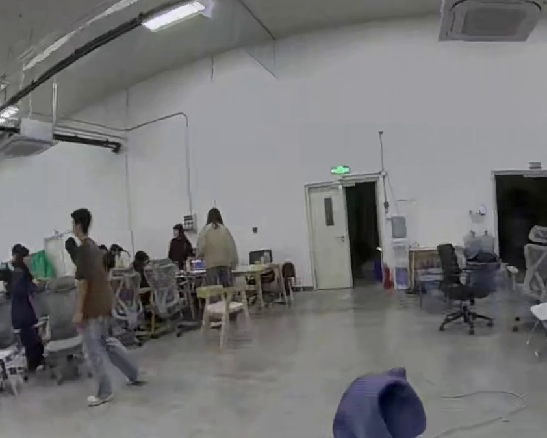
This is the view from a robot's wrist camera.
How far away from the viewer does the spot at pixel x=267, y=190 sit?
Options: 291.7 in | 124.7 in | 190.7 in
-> 291.7 in
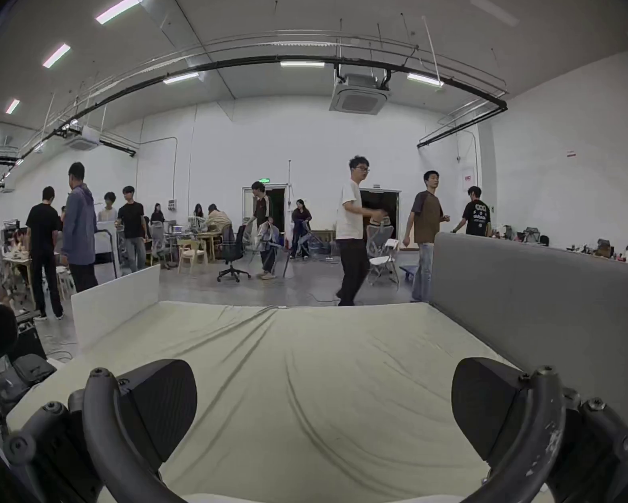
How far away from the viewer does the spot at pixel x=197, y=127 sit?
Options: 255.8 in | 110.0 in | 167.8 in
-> 255.8 in
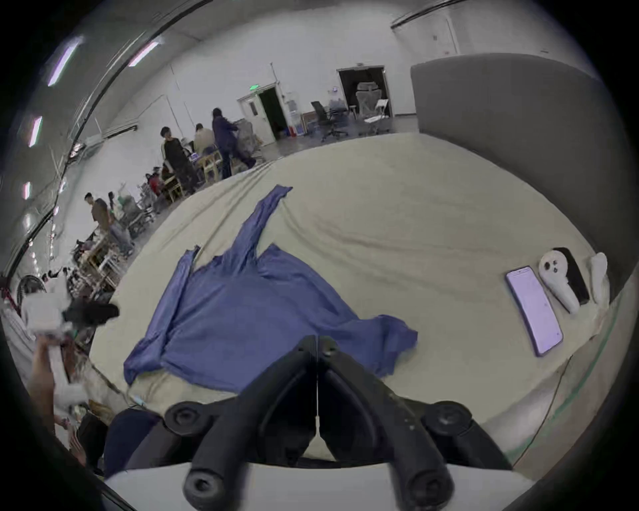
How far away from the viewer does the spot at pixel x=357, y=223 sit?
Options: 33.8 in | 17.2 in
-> 17.2 in
